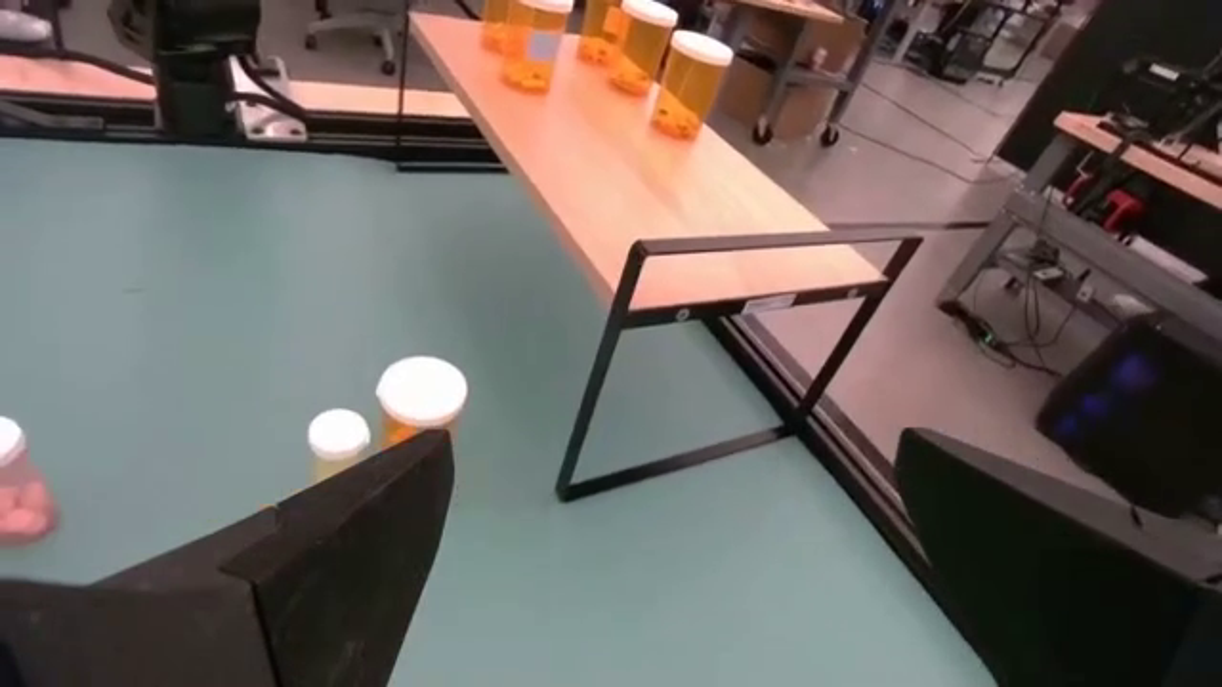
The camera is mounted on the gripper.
Is the white cap at pixel (422, 384) more than 2cm wide from edge to edge? Write 1 for yes and 0 for no.
Answer:
1
If someone slid the orange white-capped medicine bottle at pixel (524, 65) over to the white cap at pixel (422, 384), would it travel up or down in the frame?
Answer:
down
In which horizontal direction must the white cap at pixel (422, 384) be translated to be centred in the frame?
Answer:
right
